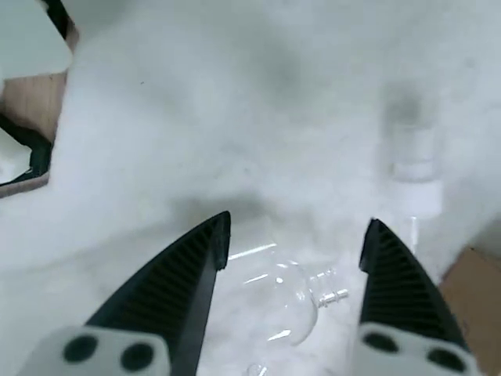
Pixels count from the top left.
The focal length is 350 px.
Does the part of the cardboard box located at [470, 286] lie within pixel columns width / 2 to width?
A) yes
B) no
A) yes
If the image were mistakenly rotated a full 360 degrees, which side of centre would the cardboard box located at [470, 286] land on, right or left?
A) left
B) right
B) right
